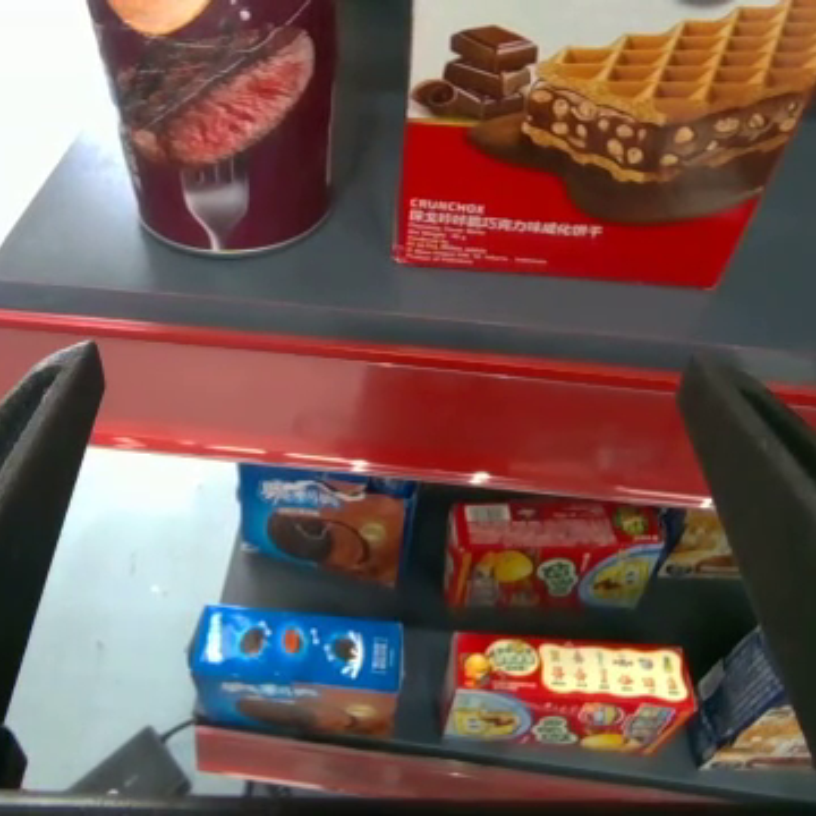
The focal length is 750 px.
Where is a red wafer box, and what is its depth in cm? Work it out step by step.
Pixel: (545, 692)
Endpoints: (446, 685), (697, 703)
Apparent size = √((697 − 446)² + (703 − 685)²) = 252 px
Actual size ≈ 15.4 cm
Distance from the camera = focal length × actual size ÷ apparent size = 750 × 15.4 ÷ 252 = 45.8 cm
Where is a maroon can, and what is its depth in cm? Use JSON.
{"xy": [218, 64], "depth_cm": 19.3}
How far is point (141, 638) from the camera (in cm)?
104.7
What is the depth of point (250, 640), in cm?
47.9
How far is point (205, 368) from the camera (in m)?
0.219
